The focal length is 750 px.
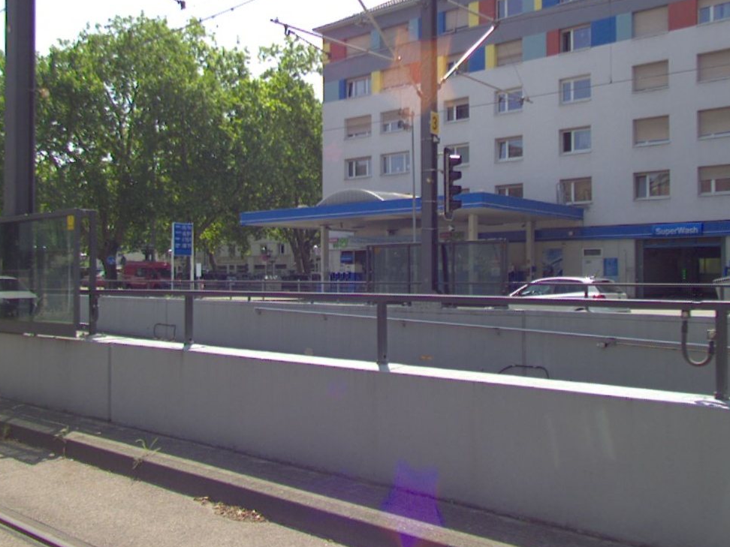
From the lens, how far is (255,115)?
59875 millimetres

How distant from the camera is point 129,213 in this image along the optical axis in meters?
55.8

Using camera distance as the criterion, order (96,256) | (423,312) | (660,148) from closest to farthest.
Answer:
1. (96,256)
2. (423,312)
3. (660,148)

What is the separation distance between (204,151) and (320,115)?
38.2 ft

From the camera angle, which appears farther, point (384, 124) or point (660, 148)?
point (384, 124)

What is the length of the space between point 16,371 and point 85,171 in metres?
47.6

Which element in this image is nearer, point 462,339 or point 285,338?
point 462,339

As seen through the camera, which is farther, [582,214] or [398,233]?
[398,233]

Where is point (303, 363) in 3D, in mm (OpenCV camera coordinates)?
(-1282, 1808, 15472)

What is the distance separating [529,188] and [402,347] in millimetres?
31756

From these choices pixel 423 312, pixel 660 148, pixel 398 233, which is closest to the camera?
pixel 423 312

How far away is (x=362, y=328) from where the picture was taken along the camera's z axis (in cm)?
1492

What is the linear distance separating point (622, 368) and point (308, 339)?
6.57m

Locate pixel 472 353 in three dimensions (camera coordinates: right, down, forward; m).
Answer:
(1.87, 1.37, 13.35)

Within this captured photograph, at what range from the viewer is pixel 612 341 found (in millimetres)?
11881

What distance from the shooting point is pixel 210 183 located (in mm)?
56830

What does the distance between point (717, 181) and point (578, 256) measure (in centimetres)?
793

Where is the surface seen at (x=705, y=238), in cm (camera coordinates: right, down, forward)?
(1704, -169, 3850)

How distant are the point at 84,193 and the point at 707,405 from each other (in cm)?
4737

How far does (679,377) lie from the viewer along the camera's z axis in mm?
11183

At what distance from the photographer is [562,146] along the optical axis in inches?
1710

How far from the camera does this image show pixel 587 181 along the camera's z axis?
42270 mm

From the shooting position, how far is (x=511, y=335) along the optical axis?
1286 centimetres
